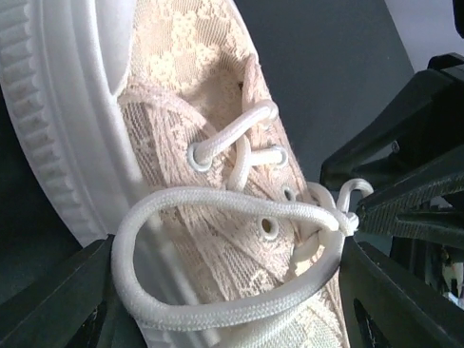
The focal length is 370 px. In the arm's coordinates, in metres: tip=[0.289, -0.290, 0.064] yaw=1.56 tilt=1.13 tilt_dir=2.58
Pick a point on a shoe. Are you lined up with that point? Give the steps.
Shoe: at (144, 110)
Going straight down, the gripper lands at: (220, 262)
Gap right in the picture ≈ -0.025 m
Gap up in the picture ≈ 0.037 m
Picture right, in the arm's axes = (cos(yaw), sin(yaw)) = (cos(1.56), sin(1.56)) = (0.011, 1.000)
Picture up, in the arm's axes = (-sin(yaw), cos(yaw)) = (-1.000, 0.011)
Move = gap right * picture right + gap up * picture up = -0.025 * (0.011, 1.000) + 0.037 * (-1.000, 0.011) = (-0.037, -0.025) m
New position = tip + move = (0.289, -0.290) + (-0.037, -0.025) = (0.252, -0.315) m
Length of the move = sqrt((-0.037)^2 + (-0.025)^2) = 0.045 m
Lined up (within 0.02 m)? 0.045 >= 0.02, so no
